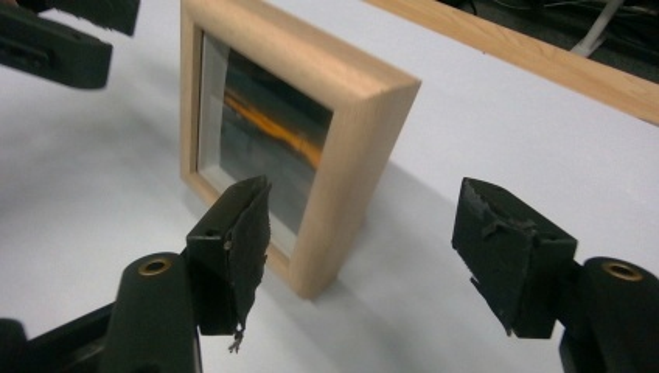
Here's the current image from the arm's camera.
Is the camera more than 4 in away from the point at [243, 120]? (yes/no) Yes.
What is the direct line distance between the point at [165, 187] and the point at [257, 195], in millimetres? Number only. 173
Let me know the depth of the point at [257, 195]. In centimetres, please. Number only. 9.0
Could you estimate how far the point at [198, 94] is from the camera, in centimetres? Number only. 17.9
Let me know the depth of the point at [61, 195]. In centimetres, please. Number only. 23.1
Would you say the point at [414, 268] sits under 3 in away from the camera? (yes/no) No.
